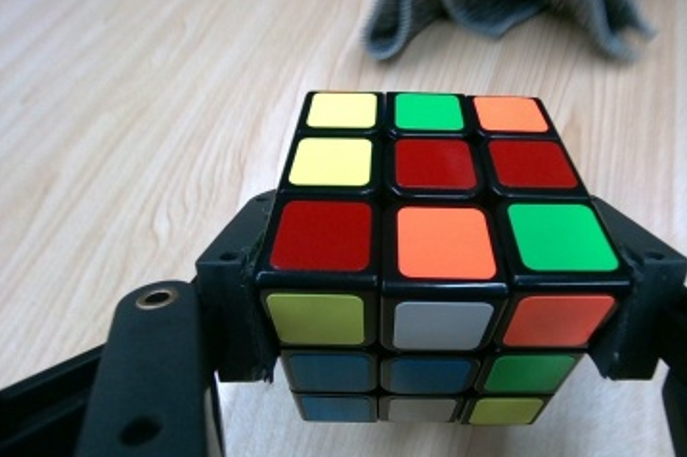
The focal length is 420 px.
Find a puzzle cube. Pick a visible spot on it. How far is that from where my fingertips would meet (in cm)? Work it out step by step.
Where the fingertips would meet: pixel (429, 235), depth: about 11.2 cm
Puzzle cube: pixel (437, 236), depth: about 7.5 cm
Ahead = object depth - fingertip depth = 7.5 - 11.2 = -3.7 cm
Right of the fingertips: about -0.2 cm
Down from the fingertips: about 0.0 cm
Distance = sqrt(ahead^2 + right^2 + down^2) = sqrt((-3.7)^2 + (-0.2)^2 + 0.0^2) = 3.7 cm
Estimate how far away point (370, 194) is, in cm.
8.1
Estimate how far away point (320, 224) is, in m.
0.075
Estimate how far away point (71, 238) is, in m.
0.182
